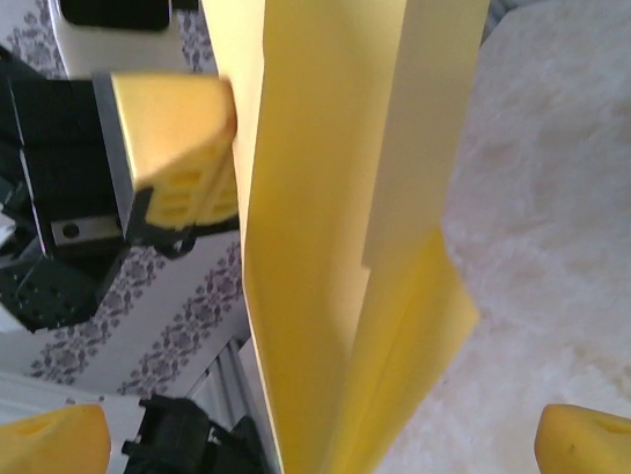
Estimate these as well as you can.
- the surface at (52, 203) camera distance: 17.9 cm
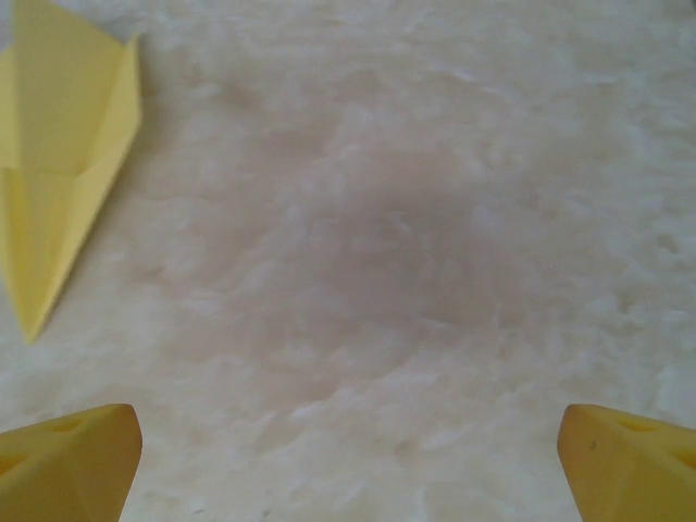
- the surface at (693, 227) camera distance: 25.5 cm
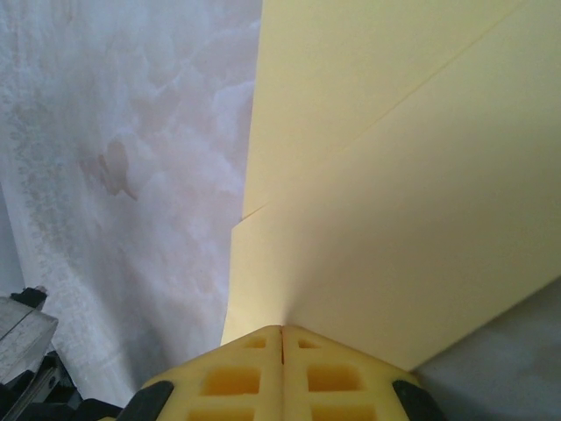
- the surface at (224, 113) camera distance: 9.2 cm
